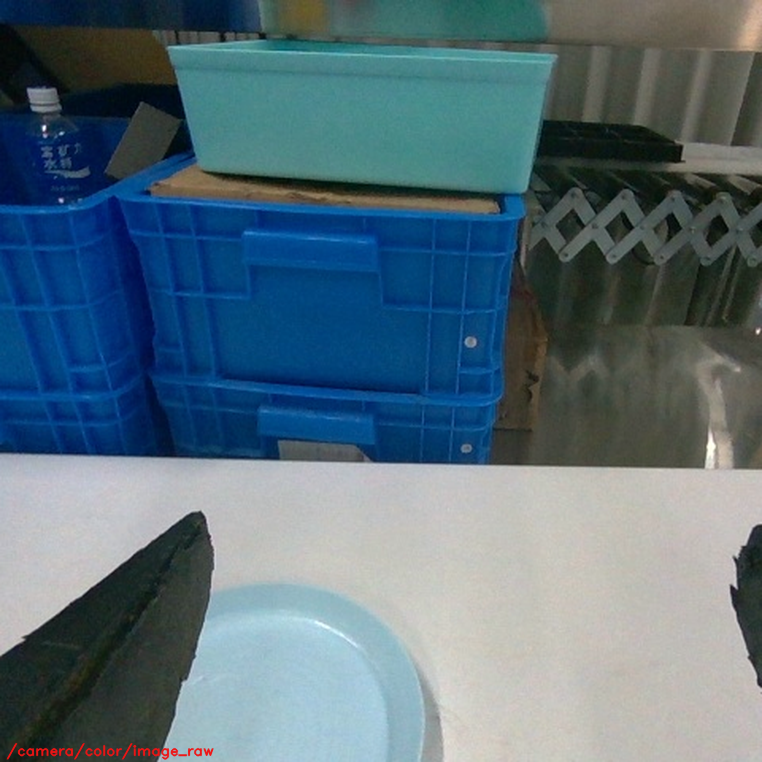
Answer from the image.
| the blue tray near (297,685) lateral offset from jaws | 77 mm to the left |
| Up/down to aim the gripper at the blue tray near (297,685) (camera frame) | down |
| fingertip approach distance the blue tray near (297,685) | 149 mm |
